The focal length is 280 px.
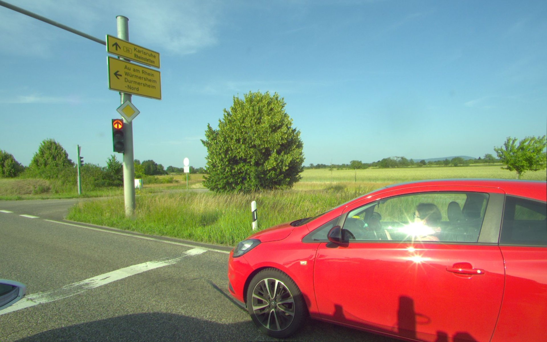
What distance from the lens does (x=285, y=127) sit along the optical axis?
18.5 metres

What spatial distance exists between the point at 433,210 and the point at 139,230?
788cm

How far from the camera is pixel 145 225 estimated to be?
836 cm

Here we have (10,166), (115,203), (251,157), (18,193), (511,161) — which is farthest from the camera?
(10,166)

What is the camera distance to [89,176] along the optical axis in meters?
28.3

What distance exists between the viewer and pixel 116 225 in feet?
29.2

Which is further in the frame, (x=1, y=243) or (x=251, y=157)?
(x=251, y=157)

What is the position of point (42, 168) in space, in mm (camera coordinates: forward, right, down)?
(32323, -26706, -856)

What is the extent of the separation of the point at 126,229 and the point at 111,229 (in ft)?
1.69

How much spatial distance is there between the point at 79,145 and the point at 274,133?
16845mm

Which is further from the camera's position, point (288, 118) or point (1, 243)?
point (288, 118)

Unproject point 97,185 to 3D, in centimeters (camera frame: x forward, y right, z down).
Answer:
(2790, -1765, 86)

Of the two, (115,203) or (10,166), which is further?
(10,166)

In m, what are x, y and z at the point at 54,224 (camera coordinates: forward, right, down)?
(9.44, -7.39, 1.55)

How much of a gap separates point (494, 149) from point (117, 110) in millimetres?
26270

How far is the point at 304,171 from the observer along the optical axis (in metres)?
19.4

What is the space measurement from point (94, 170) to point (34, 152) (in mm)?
16803

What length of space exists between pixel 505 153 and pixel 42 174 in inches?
1593

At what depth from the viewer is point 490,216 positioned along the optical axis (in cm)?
196

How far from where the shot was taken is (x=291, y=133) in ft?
62.6

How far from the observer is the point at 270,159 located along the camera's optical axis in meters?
17.5

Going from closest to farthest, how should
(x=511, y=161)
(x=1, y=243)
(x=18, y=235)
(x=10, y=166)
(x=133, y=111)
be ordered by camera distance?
(x=1, y=243) → (x=18, y=235) → (x=133, y=111) → (x=511, y=161) → (x=10, y=166)

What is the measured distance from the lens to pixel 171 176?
66.5 metres
